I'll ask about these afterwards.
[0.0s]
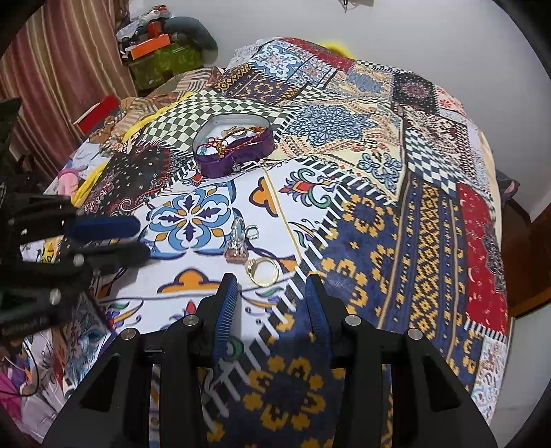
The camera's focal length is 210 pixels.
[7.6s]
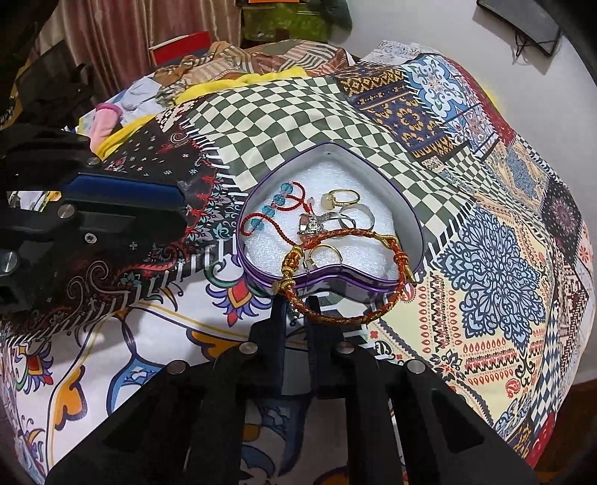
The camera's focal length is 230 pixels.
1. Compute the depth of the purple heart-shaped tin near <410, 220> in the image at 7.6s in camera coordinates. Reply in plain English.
Estimated at 119 mm.
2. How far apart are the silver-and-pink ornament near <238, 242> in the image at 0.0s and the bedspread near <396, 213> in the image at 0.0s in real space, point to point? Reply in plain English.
About 149 mm.
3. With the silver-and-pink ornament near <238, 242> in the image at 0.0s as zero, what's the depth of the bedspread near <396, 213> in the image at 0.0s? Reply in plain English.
Roughly 29 mm farther from the camera.
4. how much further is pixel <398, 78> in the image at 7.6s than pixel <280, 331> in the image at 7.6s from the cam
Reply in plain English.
Around 156 mm deeper.
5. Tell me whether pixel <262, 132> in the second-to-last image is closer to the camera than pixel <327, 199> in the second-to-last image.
no
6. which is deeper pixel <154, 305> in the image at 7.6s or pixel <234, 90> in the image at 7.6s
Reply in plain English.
Pixel <234, 90> in the image at 7.6s is the more distant one.
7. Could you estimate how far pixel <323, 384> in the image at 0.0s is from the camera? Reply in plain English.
Its depth is about 88 mm.
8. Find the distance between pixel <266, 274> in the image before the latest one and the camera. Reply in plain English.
Close to 133 mm.
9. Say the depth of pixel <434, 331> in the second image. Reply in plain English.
Around 114 mm.
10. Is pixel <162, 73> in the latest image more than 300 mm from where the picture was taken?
yes
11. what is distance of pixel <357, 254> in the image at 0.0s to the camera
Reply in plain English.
141 mm or so.
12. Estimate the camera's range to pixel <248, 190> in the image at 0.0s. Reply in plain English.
It's about 179 mm away.
